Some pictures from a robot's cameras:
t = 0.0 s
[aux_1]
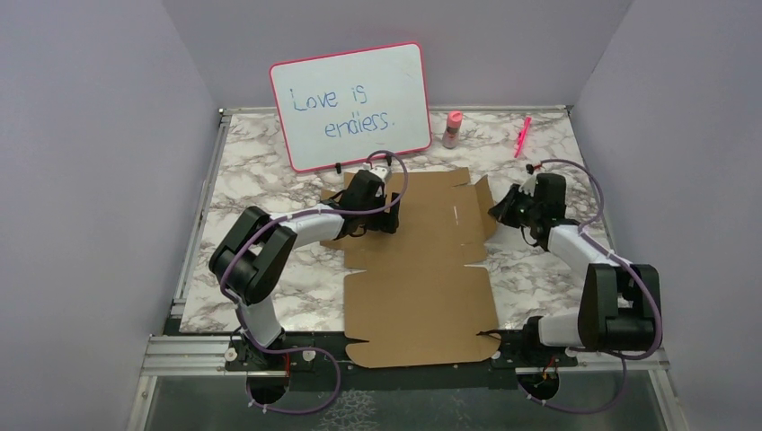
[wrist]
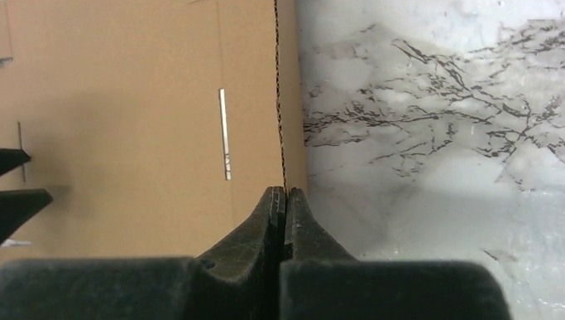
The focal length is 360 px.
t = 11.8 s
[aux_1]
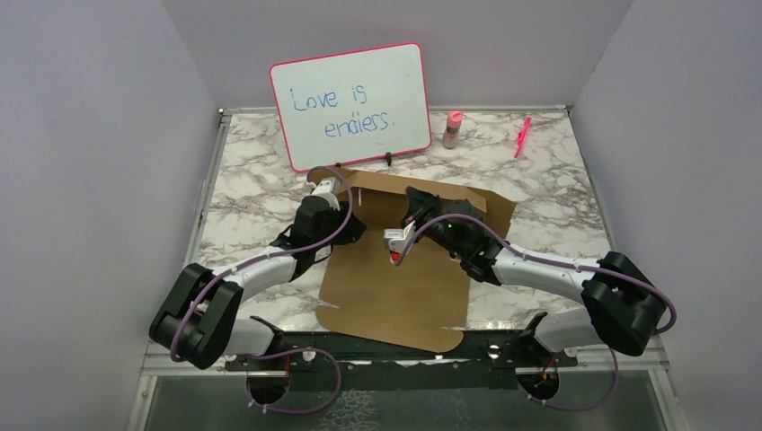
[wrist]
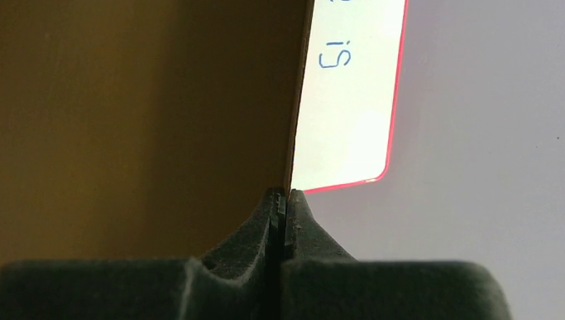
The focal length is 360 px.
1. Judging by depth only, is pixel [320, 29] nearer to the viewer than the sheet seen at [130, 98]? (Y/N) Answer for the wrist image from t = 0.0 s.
Y.
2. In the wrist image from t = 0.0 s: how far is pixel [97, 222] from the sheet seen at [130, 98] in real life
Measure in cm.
The sheet seen at [130, 98] and pixel [97, 222] are 11.3 cm apart.
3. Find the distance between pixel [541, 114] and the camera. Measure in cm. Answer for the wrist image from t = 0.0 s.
The depth of pixel [541, 114] is 15.0 cm.
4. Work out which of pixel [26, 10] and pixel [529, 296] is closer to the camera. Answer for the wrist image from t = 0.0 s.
Out of pixel [26, 10] and pixel [529, 296], closest to the camera is pixel [529, 296].
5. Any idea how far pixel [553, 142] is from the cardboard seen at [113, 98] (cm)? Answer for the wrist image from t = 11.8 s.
The estimated distance from the cardboard seen at [113, 98] to pixel [553, 142] is 57.2 cm.
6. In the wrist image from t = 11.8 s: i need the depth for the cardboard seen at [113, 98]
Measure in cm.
Looking through the camera, the cardboard seen at [113, 98] is about 19.0 cm away.
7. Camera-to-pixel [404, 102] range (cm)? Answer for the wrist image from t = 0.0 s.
The range from the camera to pixel [404, 102] is 17.9 cm.
